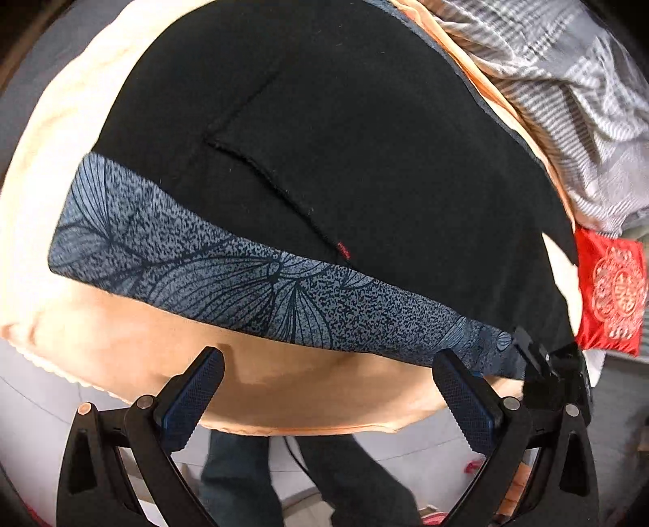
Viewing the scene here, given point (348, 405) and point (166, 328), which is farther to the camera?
point (348, 405)

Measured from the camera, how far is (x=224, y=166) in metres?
0.087

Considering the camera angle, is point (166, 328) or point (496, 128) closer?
point (166, 328)

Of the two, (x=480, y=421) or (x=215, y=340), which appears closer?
(x=480, y=421)

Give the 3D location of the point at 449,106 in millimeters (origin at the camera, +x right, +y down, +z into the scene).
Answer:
(111, -151, 167)

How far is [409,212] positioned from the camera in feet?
0.418

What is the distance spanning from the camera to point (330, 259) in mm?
108

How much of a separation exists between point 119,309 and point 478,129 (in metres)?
0.329

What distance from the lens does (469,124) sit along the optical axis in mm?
186

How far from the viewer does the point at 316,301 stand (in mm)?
105

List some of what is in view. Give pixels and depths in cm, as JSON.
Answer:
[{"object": "peach sheet", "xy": [284, 389], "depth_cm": 14.1}]

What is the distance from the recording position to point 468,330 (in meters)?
0.162

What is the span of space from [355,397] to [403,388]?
0.043 meters

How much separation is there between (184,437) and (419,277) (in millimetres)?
135

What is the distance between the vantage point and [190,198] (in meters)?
0.082

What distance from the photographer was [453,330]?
0.150 m

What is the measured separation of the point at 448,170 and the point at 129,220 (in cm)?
18.5

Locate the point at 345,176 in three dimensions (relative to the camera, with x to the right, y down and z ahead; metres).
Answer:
(0.009, -0.046, 0.109)
